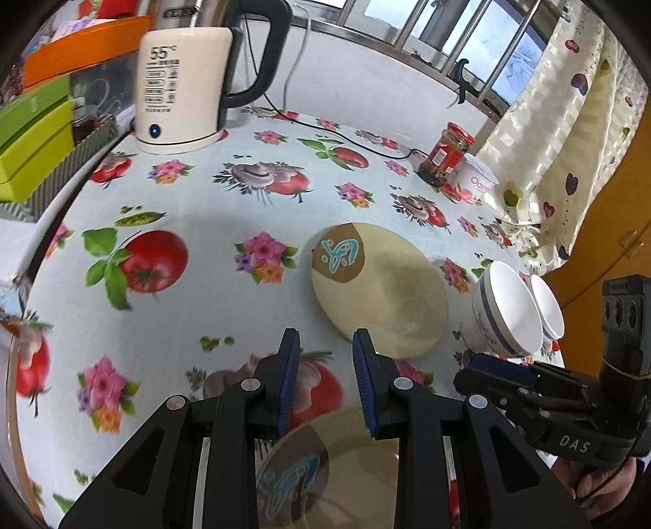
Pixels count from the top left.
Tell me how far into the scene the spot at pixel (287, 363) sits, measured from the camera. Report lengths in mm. 93 millimeters.
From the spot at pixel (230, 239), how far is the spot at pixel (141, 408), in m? 0.164 meters.
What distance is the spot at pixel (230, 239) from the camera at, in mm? 220 millimeters.
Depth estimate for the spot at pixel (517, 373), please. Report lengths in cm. 13.6 centimeters.
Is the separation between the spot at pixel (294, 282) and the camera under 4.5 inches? No.
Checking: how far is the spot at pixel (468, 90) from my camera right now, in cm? 44.5 centimeters.
